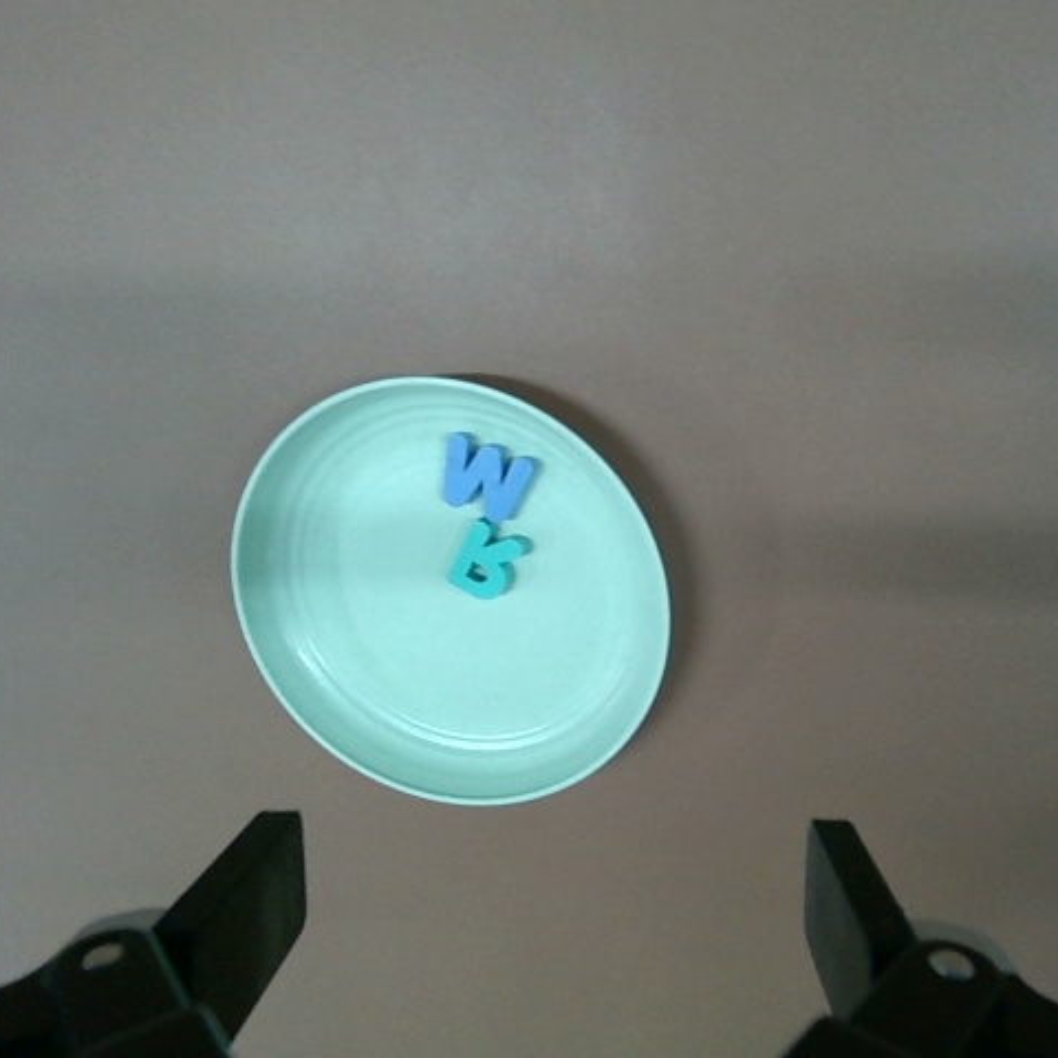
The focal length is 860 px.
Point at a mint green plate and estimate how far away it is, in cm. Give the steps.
Pixel: (463, 699)
Edge pixels: (287, 428), (614, 756)
Span in the image = √((614 - 287)² + (756 - 428)²) = 463 px
Real span ≈ 19.8 cm
Depth = focal length · real span / span in the image = 860 · 19.8 / 463 = 36.8 cm
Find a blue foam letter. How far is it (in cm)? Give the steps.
Pixel: (483, 472)
Edge pixels: (445, 465), (522, 494)
Span in the image = √((522 - 445)² + (494 - 465)²) = 82 px
Real span ≈ 3.5 cm
Depth = focal length · real span / span in the image = 860 · 3.5 / 82 = 36.7 cm
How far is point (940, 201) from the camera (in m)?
0.310
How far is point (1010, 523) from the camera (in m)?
0.340
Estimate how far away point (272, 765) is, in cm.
44.9
